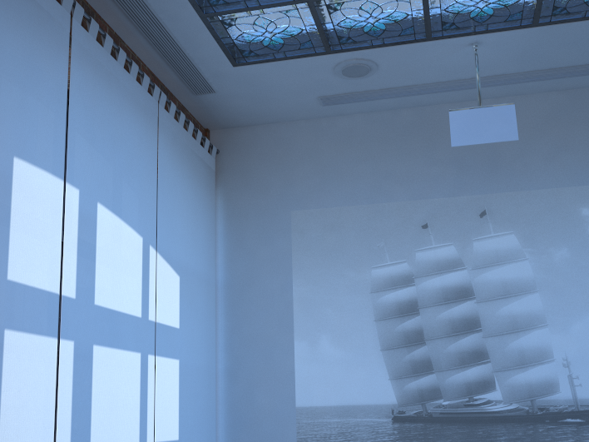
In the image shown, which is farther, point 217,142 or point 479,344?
point 217,142

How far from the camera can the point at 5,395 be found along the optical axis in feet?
11.7

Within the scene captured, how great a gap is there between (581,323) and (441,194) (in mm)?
1623

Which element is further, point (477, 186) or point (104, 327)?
point (477, 186)

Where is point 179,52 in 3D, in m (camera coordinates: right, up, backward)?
(-0.88, 1.29, -5.74)

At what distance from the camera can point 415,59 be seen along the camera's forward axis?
599 cm

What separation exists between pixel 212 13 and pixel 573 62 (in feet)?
9.77

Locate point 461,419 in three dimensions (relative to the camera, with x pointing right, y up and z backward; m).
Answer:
(1.41, -1.67, -6.13)

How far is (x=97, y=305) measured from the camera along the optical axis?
4.57 meters

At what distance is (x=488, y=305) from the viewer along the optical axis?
6.31 meters

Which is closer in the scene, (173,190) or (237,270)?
(173,190)

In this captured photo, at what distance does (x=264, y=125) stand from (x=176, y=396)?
2824 millimetres

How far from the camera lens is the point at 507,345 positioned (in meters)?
6.20

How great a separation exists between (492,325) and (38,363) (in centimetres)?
388

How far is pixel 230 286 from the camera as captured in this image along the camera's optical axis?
688 centimetres

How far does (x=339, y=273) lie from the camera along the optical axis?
6678mm

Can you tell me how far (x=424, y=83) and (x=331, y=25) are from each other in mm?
1296

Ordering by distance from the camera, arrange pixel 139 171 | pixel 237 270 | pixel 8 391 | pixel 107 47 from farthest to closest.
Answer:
pixel 237 270 > pixel 139 171 > pixel 107 47 > pixel 8 391

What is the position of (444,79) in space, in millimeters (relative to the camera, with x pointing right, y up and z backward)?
(1277, 1199, -6361)

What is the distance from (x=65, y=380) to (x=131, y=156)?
70.5 inches

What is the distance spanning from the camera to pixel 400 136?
6868mm

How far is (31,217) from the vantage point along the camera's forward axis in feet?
12.9

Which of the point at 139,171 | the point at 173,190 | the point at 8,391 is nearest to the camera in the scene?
the point at 8,391
